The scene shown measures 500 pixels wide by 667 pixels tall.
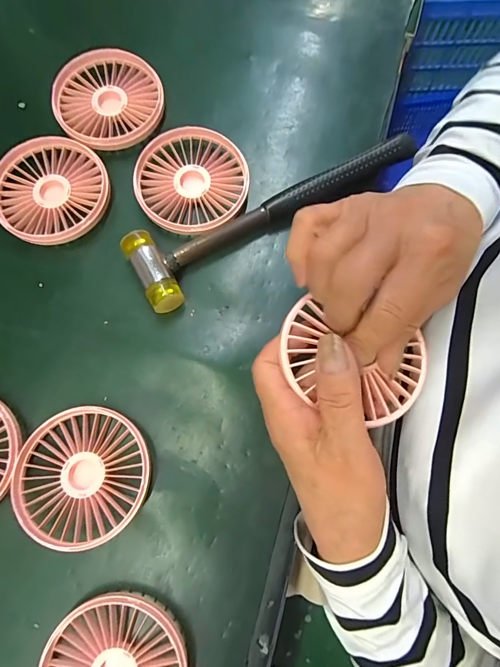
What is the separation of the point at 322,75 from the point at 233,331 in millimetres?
242

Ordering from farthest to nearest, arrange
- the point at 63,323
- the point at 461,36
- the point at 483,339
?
the point at 461,36, the point at 63,323, the point at 483,339

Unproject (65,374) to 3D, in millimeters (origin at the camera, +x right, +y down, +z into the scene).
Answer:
(-136, 31, 268)

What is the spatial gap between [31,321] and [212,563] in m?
0.219

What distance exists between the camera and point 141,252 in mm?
268

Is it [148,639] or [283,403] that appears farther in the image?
[148,639]

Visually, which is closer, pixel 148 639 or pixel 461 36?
pixel 148 639

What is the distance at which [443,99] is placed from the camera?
0.982 metres

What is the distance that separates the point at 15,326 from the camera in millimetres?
275

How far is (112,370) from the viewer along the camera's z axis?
0.880 feet

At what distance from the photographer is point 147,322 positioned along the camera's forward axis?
0.276 metres

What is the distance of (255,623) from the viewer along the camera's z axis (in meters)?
0.230

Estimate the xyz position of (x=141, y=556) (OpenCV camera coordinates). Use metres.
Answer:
(-0.074, 0.152, 0.240)

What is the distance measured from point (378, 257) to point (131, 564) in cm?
24.7

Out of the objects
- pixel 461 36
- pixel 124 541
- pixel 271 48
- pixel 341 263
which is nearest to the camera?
pixel 341 263

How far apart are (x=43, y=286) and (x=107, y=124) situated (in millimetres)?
145

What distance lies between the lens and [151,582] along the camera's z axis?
0.239 m

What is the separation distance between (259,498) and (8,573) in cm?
17.5

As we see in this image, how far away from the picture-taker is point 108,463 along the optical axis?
0.801 ft

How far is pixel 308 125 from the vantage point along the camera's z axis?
1.052ft

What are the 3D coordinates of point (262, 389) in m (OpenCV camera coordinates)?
(0.007, 0.033, 0.208)

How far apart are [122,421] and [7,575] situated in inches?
4.97

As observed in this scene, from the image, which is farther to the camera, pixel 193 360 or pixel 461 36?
pixel 461 36
